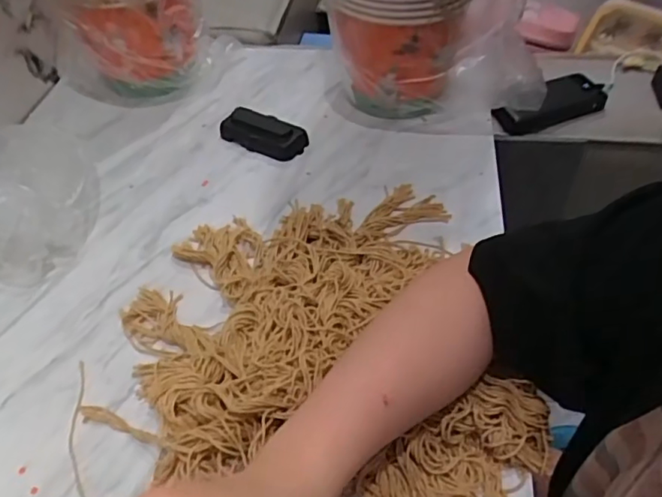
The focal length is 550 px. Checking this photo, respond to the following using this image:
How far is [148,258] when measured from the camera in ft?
1.817

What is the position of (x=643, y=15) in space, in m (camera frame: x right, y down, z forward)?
(0.644, -0.480, 1.135)

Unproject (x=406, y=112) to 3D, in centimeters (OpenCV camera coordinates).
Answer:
(9.1, -16.4, 66.6)

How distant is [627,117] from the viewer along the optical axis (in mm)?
788

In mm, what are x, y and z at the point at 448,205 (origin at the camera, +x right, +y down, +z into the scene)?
(124, -46, 582)

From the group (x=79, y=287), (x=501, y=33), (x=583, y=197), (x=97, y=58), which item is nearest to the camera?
(x=79, y=287)

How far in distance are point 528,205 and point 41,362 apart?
62.4cm

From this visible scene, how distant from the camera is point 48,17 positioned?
75.2 centimetres

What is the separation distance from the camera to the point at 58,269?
54.5 cm

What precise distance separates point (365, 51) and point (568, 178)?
0.352m

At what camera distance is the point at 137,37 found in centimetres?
66.5

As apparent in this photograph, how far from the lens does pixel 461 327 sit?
39.1 cm

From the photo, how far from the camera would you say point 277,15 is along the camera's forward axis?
1289 millimetres

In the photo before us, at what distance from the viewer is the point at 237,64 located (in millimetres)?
766

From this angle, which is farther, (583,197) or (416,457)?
(583,197)

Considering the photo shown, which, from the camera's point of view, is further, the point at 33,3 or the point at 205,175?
the point at 33,3

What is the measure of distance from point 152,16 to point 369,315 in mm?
452

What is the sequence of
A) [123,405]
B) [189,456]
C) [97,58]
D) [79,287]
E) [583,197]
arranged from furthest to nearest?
[583,197] > [97,58] > [79,287] > [123,405] > [189,456]

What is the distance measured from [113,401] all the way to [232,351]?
109 millimetres

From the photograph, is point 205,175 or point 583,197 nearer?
point 205,175

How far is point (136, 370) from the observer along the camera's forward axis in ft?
1.511

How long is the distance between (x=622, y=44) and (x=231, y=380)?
45.01 inches

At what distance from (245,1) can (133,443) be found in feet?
3.638
